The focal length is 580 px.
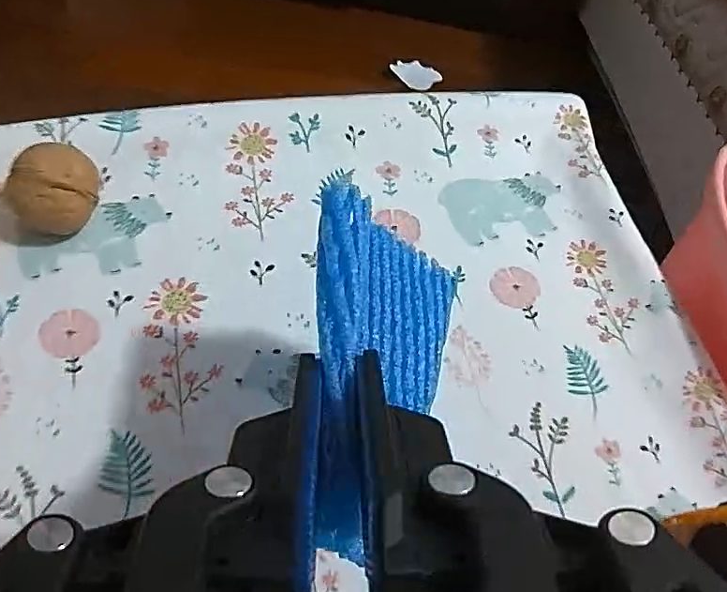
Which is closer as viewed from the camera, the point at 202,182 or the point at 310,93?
the point at 202,182

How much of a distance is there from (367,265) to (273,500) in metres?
0.072

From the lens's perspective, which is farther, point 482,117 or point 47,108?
point 47,108

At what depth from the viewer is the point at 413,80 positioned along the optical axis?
112.0 cm

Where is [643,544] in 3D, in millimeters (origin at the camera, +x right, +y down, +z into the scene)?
(37, 34, 66)

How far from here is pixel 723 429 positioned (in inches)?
8.28

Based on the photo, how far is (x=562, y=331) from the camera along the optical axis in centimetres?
23.6

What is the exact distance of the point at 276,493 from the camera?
0.279 ft

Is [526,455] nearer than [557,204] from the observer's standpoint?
Yes

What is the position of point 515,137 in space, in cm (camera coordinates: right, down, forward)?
(8.2, -8.3, 29.2)

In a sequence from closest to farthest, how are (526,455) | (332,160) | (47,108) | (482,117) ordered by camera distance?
(526,455) < (332,160) < (482,117) < (47,108)

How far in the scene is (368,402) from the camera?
0.347 feet

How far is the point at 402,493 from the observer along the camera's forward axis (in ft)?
0.275

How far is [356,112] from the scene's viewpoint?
0.272m

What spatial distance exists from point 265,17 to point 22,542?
131.5 centimetres

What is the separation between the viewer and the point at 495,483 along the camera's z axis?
0.082 meters

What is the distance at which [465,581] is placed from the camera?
2.77 inches

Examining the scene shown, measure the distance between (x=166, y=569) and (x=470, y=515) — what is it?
0.041 meters

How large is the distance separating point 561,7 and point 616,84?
282 mm

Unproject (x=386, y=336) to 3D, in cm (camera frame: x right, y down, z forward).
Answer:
(0.6, 1.0, 14.7)

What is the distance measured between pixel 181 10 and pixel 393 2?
1.626 feet

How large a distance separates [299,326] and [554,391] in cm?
10.3

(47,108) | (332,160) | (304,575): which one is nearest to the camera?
(304,575)
